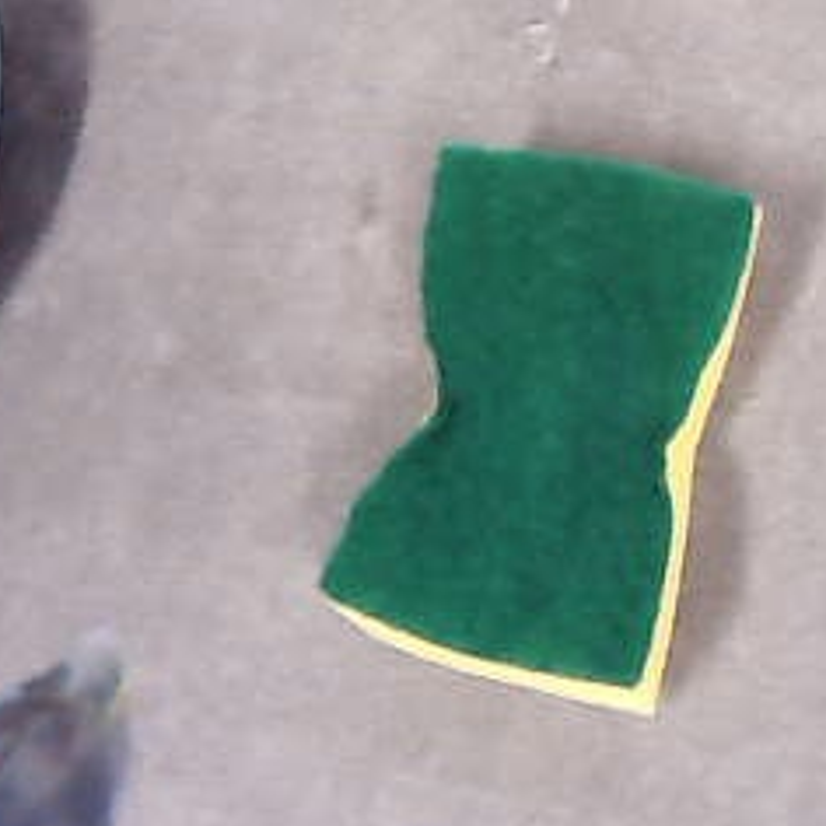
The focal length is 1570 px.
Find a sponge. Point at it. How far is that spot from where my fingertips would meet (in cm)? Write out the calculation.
Where the fingertips would meet: at (590, 688), depth ≈ 13.4 cm
Sponge: at (512, 547), depth ≈ 29.5 cm
Ahead = object depth − fingertip depth = 29.5 − 13.4 = 16.1 cm
Right of the fingertips ≈ -1.5 cm
Down from the fingertips ≈ 0.5 cm
Distance = √(ahead² + right² + down²) = √(16.1² + (-1.5)² + 0.5²) = 16.2 cm
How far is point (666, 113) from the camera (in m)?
0.35
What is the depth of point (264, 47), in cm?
37.7
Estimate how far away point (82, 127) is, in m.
0.38
